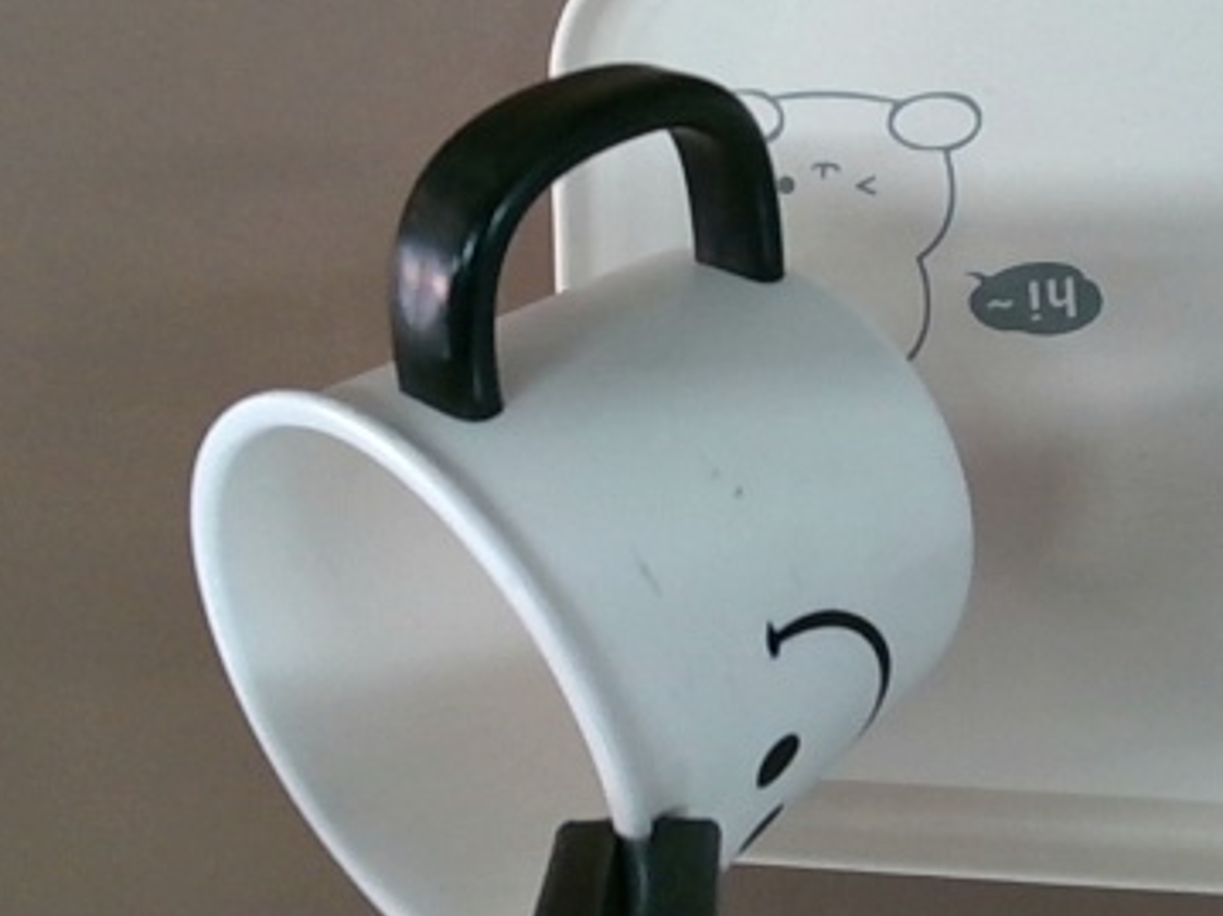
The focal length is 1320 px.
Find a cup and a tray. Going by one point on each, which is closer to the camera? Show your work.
Cup: at (631, 587), depth ≈ 14.3 cm
Tray: at (1200, 199), depth ≈ 27.5 cm
Compare the depths: 14.3 < 27.5
Answer: cup
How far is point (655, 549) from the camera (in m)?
0.146
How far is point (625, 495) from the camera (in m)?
0.147
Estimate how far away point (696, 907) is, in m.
0.138
